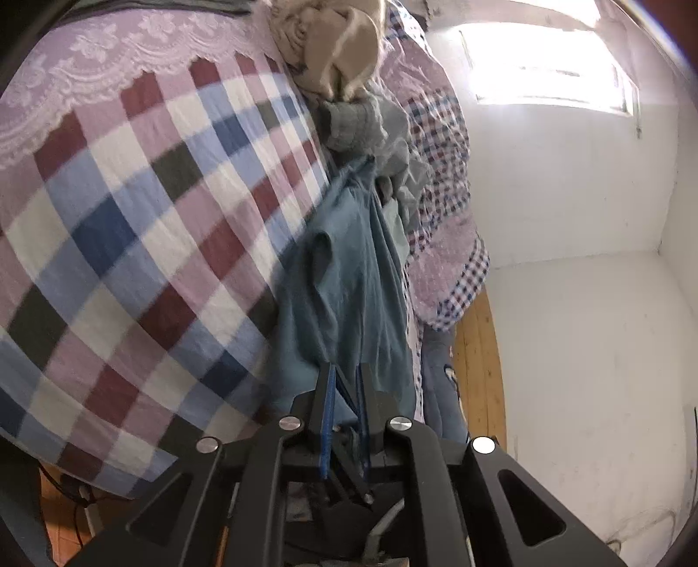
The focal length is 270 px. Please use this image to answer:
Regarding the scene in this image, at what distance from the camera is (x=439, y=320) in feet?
3.526

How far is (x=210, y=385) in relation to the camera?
0.434 feet

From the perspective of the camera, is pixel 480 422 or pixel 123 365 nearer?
pixel 123 365

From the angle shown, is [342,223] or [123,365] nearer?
[123,365]

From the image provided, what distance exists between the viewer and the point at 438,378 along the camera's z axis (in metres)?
1.027

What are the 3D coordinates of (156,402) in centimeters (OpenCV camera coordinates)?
(-9.4, 5.0, 10.3)

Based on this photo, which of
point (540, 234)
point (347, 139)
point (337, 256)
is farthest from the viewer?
point (540, 234)

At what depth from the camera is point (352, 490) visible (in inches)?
6.14

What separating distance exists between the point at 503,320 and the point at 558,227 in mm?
785

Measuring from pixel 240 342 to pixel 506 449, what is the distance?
4.385ft

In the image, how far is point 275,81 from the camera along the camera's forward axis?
165 mm

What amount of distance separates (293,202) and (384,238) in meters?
0.193

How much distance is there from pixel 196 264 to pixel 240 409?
9.3 centimetres

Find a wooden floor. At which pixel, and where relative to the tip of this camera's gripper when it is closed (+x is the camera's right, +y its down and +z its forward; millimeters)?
(480, 349), offset (760, 226, 1209)

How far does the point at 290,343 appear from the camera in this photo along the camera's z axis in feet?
0.590

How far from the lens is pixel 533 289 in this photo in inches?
58.62

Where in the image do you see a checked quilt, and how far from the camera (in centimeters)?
(144, 227), 9.0 centimeters

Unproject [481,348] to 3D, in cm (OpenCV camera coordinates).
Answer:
(76.9, 25.4, 134.1)

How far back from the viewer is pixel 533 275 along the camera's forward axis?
155.2 centimetres
